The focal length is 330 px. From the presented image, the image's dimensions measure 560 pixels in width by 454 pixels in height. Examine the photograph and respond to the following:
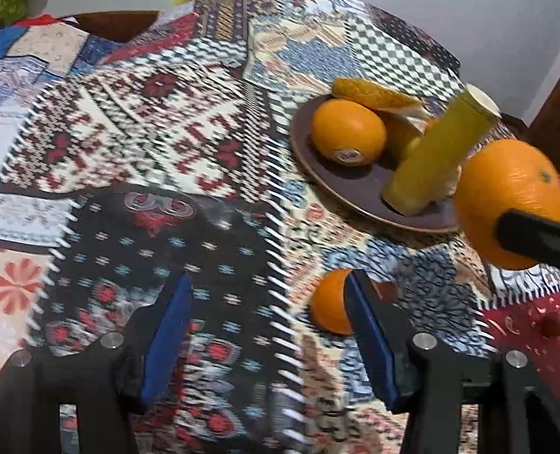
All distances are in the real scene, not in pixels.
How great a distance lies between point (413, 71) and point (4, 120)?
22.29 inches

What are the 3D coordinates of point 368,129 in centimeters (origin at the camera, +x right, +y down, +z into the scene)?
(7.1, -7.6, 24.6)

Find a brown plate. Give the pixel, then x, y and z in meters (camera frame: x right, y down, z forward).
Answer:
[323,169], at (0.034, -0.045, 0.252)

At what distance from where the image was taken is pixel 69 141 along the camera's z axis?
0.230 meters

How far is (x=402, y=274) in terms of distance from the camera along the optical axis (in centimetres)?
22.0

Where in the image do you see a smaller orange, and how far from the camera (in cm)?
(331, 301), 16.7 cm

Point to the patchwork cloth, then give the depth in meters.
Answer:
(141,148), 0.224 meters

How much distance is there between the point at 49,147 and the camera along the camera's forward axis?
22.1cm

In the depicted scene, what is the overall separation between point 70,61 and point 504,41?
6.862ft

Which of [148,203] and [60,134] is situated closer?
[148,203]

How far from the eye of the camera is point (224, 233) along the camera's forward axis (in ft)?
0.666

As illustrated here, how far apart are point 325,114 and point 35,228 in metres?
0.239

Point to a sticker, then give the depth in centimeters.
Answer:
(348, 157), 25.0 centimeters

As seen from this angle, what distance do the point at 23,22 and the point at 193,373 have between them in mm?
1052

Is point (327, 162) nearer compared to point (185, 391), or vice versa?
point (185, 391)

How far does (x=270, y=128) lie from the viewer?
0.910 ft

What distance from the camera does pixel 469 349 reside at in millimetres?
178

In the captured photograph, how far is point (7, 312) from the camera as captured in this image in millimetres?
144

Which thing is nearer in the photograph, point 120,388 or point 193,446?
point 120,388

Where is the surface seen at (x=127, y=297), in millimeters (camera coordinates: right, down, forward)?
(-78, 38, 154)

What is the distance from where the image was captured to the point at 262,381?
14.2cm
